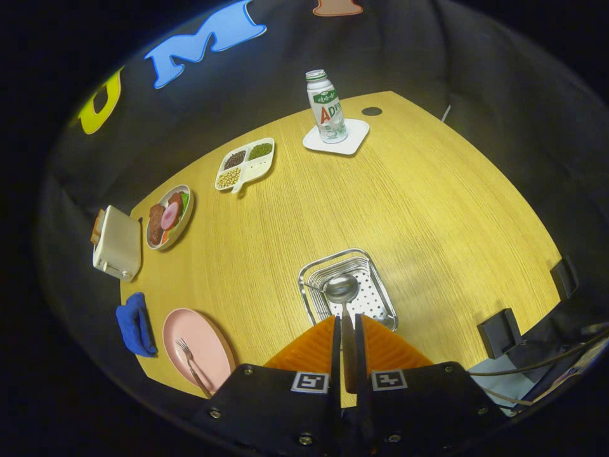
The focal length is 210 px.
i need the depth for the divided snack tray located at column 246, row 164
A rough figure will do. 50 centimeters
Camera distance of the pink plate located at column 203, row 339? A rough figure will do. 31 centimeters
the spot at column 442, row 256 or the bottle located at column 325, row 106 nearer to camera the spot at column 442, row 256
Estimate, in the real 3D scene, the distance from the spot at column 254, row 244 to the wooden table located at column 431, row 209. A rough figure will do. 32 centimeters
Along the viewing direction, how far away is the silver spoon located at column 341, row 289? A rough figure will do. 26 centimeters
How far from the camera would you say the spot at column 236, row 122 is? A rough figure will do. 59 centimeters
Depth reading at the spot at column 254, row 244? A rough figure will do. 38 centimeters
